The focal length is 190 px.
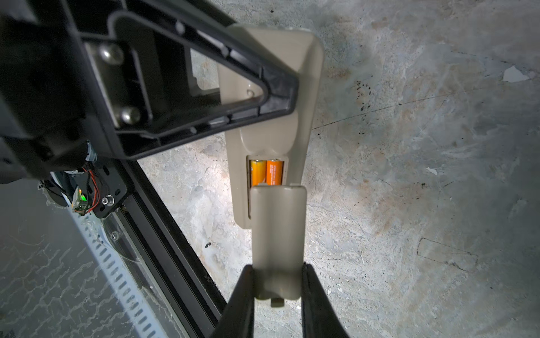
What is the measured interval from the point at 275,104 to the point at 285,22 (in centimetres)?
20.1

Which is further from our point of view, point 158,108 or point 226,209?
point 226,209

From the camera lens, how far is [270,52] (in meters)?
0.08

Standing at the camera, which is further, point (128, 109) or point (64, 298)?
point (64, 298)

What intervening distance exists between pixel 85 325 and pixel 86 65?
412mm

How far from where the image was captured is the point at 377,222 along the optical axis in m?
0.21

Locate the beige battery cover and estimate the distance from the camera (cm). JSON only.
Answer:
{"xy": [278, 228], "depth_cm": 8.4}

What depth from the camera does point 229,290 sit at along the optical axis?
0.808 feet

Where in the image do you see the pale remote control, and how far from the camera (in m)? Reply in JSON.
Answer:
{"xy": [306, 73], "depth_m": 0.085}

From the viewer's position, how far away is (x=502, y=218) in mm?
188

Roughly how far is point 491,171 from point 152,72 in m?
0.29

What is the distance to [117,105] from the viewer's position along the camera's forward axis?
0.07 meters

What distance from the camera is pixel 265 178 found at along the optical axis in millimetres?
118

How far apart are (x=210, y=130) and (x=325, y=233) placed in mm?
183

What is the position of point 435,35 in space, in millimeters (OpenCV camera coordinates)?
(165, -128, 199)

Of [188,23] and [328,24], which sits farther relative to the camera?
[328,24]

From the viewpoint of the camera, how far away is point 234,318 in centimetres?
6.1

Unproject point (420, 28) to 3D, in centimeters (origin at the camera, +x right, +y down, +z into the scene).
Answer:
(15.1, -13.7, 20.2)

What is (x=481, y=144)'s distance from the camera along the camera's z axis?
0.19 meters
